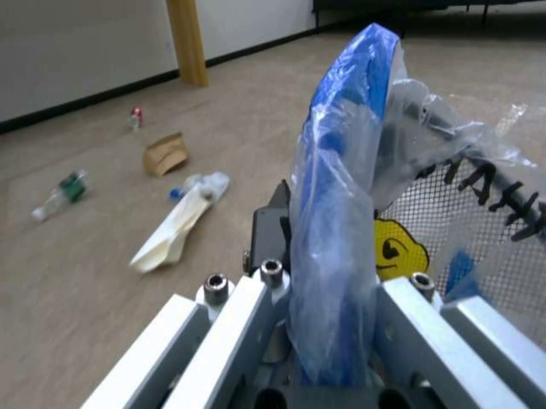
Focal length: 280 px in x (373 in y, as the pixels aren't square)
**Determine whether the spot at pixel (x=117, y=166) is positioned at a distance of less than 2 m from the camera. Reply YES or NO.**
YES.

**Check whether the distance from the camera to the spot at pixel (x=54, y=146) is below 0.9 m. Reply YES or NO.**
NO.

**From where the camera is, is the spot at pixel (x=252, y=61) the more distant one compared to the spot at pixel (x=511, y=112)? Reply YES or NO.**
YES.

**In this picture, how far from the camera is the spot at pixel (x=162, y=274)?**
~0.647 m.

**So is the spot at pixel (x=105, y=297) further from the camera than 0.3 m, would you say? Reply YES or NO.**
YES.

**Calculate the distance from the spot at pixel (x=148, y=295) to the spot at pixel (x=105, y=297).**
~0.100 m.

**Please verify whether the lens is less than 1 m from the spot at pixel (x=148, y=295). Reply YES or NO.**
YES.

